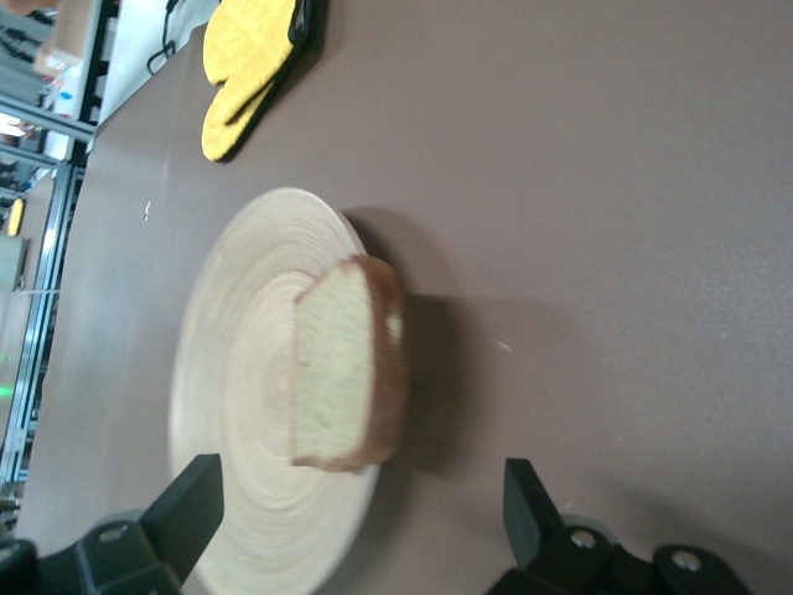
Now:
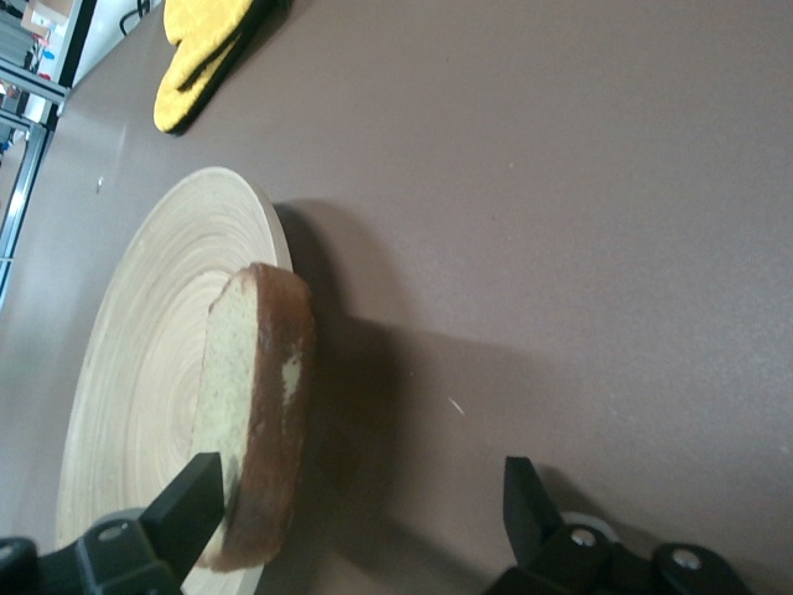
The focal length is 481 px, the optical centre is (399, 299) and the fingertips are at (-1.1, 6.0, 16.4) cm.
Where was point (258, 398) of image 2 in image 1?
[377, 341]
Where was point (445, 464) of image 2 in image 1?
[502, 388]
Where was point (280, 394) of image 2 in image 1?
[391, 338]
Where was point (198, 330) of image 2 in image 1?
[280, 322]
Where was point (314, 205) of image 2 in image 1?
[368, 211]
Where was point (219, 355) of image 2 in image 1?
[322, 327]
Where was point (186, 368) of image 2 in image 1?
[271, 354]
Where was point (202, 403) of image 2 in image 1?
[306, 368]
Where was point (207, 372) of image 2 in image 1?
[306, 345]
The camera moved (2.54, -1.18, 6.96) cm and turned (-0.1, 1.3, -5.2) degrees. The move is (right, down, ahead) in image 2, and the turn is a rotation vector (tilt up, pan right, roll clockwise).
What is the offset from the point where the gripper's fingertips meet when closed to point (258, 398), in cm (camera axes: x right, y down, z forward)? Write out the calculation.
Match in image 1: (377, 341)
Lens distortion: small
Corrected for the turn = (377, 341) rotated by (0.1, -1.3, 5.2) degrees = (362, 338)
Disparity in x = 362 - 258 = 104 px
Pixels from centre = 362 - 399 = -37 px
Depth = (focal length * move right - pixels from centre * move ahead) / disparity = (481 * 2.54 - (-37) * 6.96) / 104 = (1221.74 - (-257.52)) / 104 = 1479.26 / 104 = 14.2 cm
Right of the camera = (x - centre x) * depth / focal length = (258 - 399) * 14.2 / 481 = -4.2 cm
Down from the camera = (y - centre y) * depth / focal length = (398 - 299) * 14.2 / 481 = 2.9 cm
Offset = (right, down, depth) - fingertips = (-4.2, 2.9, 14.2) - (-1.1, 6.0, 16.4) = (-3.1, -3.1, -2.2) cm
If I closed now, would that point be between the fingertips? no
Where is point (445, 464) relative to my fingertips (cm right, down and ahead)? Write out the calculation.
Match in image 1: (502, 388)
Lens distortion: small
Corrected for the turn = (502, 388) rotated by (0.1, -1.3, 5.2) degrees = (482, 395)
Disparity in y = 395 - 464 = -69 px
Pixels from centre = 395 - 299 = 96 px
Depth = (focal length * move down - pixels from centre * move ahead) / disparity = (481 * (-1.18) - 96 * 6.96) / (-69) = (-567.58 - 668.16) / (-69) = -1235.74 / (-69) = 17.9 cm
Right of the camera = (x - centre x) * depth / focal length = (445 - 399) * 17.9 / 481 = 1.7 cm
Down from the camera = (y - centre y) * depth / focal length = (464 - 299) * 17.9 / 481 = 6.1 cm
Offset = (right, down, depth) - fingertips = (1.7, 6.1, 17.9) - (-1.1, 6.0, 16.4) = (2.8, 0.1, 1.5) cm
If I closed now, would that point be between the fingertips? no
